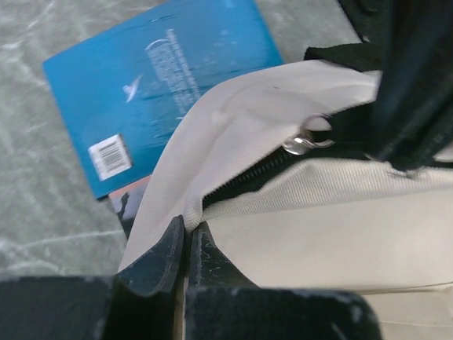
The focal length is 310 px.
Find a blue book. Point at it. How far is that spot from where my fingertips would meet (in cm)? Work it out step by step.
Where the fingertips would meet: at (192, 227), depth ≈ 14.9 cm
Blue book: at (124, 85), depth ≈ 29.6 cm
Forward = object depth − fingertip depth = 29.6 − 14.9 = 14.7 cm
Right of the fingertips ≈ -7.1 cm
Down from the fingertips ≈ -11.8 cm
Straight-line distance = √(forward² + right² + down²) = √(14.7² + (-7.1)² + (-11.8)²) = 20.1 cm
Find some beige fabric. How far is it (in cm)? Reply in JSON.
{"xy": [339, 224], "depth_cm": 21.5}
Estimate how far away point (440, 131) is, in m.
0.071
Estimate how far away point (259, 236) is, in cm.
20.6
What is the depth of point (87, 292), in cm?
3.3
